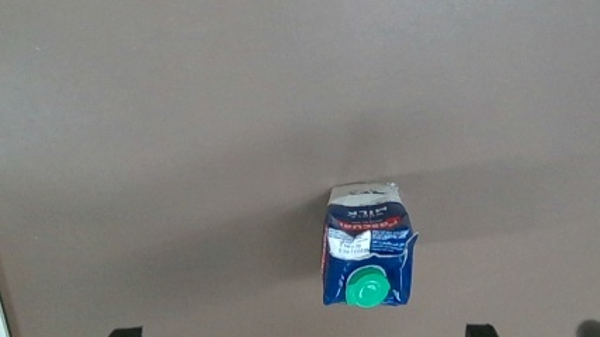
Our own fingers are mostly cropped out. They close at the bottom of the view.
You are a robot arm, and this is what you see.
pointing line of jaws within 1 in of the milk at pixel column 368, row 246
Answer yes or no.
No.
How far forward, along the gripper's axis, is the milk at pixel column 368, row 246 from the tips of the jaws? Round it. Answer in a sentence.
For the fingertips to be even with the milk at pixel column 368, row 246, the arm must advance 25 cm.
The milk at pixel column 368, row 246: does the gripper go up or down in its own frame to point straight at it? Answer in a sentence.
For pointing at the milk at pixel column 368, row 246, the required vertical shift in the gripper frame is down.
